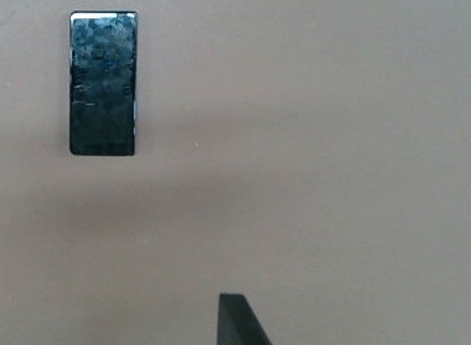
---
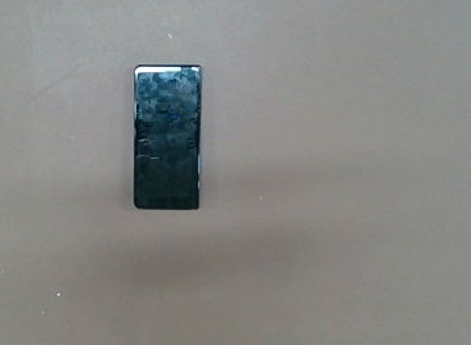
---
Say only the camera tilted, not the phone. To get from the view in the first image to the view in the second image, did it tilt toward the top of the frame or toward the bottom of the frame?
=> Toward the top of the frame
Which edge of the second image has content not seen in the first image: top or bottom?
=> Top
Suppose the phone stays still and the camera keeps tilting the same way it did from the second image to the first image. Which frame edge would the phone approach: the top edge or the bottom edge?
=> The top edge
